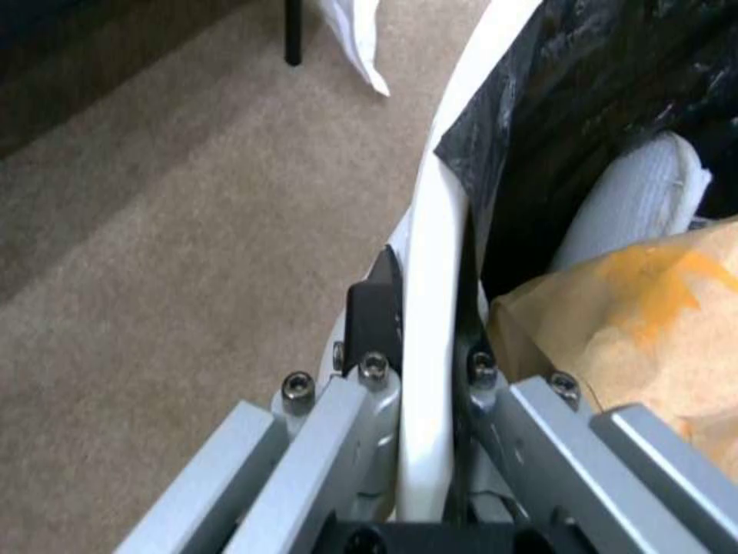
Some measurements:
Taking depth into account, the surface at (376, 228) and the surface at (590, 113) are 338 millimetres apart.
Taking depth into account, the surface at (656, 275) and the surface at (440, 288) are 82 millimetres apart.
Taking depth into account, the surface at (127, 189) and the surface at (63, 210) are 66 millimetres apart.
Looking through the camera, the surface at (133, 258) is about 411 millimetres away.
